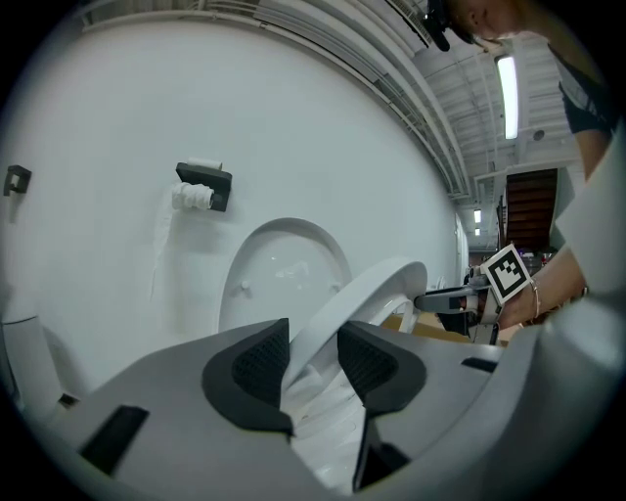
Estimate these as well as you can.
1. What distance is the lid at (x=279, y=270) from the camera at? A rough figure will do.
13 in
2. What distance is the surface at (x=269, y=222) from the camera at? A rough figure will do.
12 in
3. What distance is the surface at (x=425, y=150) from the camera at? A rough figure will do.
62 in
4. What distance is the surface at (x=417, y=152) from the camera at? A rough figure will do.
57 in
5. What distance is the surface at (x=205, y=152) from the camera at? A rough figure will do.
15 in
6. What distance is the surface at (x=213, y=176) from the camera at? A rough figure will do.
14 in
